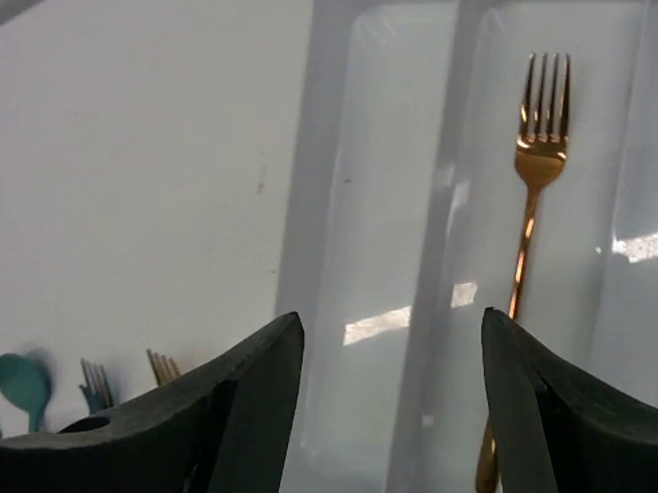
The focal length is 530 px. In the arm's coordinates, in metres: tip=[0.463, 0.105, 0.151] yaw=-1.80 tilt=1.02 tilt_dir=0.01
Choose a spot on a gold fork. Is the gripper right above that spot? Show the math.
Gold fork: at (543, 145)
Spot straight below the gripper: (491, 317)
Offset right in the image: about 0.029 m
Offset up in the image: about 0.082 m
Image right, in the arm's axes = (cos(yaw), sin(yaw)) = (cos(-1.80), sin(-1.80)) = (-0.227, -0.974)
Image up, in the arm's axes = (-sin(yaw), cos(yaw)) = (0.974, -0.227)
Move = offset right * image right + offset up * image up = 0.029 * (-0.227, -0.974) + 0.082 * (0.974, -0.227) = (0.073, -0.047) m
New position = tip + move = (0.463, 0.105) + (0.073, -0.047) = (0.536, 0.058) m
Length of the move = sqrt(0.073^2 + (-0.047)^2) = 0.087 m
Lined up (within 0.02 m)? 0.087 >= 0.02, so no
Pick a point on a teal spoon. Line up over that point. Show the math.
Teal spoon: at (22, 378)
Spot straight below the gripper: (491, 317)
Offset right in the image: about -0.340 m
Offset up in the image: about -0.043 m
Image right, in the arm's axes = (cos(yaw), sin(yaw)) = (cos(-1.80), sin(-1.80)) = (-0.227, -0.974)
Image up, in the arm's axes = (-sin(yaw), cos(yaw)) = (0.974, -0.227)
Move = offset right * image right + offset up * image up = -0.340 * (-0.227, -0.974) + (-0.043) * (0.974, -0.227) = (0.035, 0.341) m
New position = tip + move = (0.463, 0.105) + (0.035, 0.341) = (0.498, 0.446) m
Length of the move = sqrt(0.035^2 + 0.341^2) = 0.343 m
Lined up before the move (within 0.02 m)? 0.343 >= 0.02, so no
